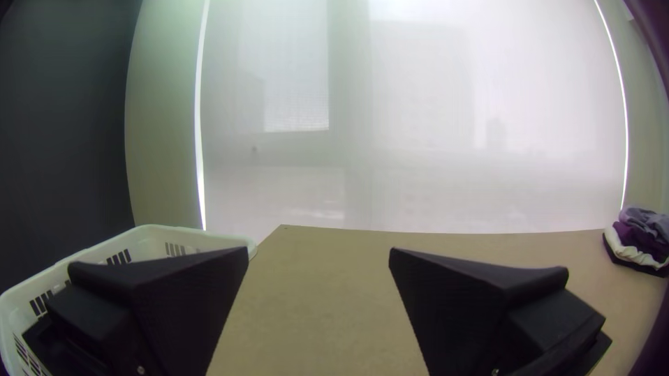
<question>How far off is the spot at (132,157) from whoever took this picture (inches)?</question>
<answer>approx. 32.8 in</answer>
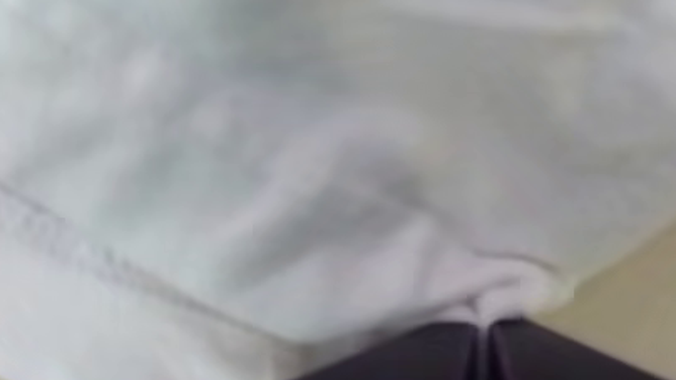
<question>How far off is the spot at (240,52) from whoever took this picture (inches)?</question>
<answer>approx. 3.1 in</answer>
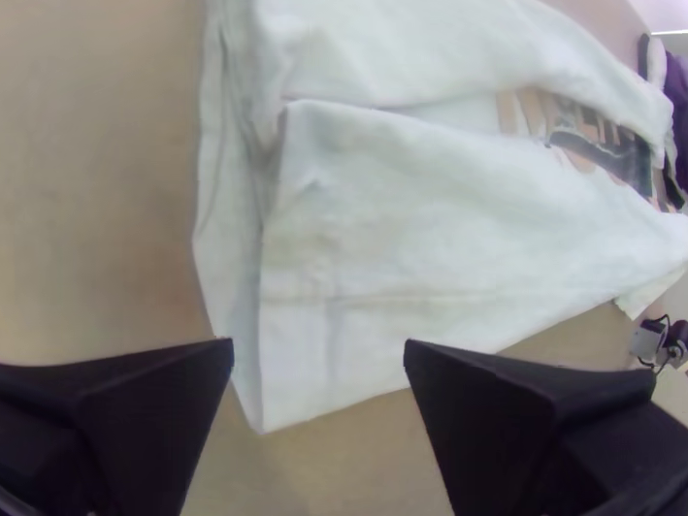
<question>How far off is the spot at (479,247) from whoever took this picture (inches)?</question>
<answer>approx. 6.9 in</answer>
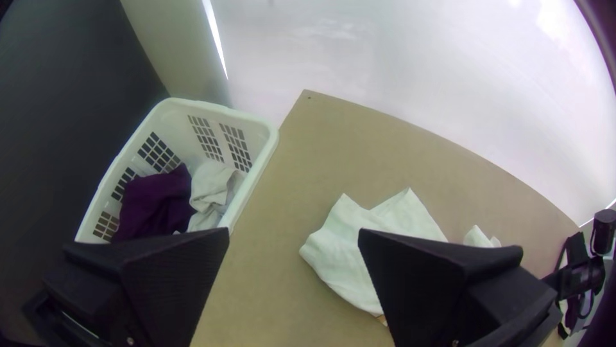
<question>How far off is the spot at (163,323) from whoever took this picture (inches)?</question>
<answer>approx. 2.0 in</answer>
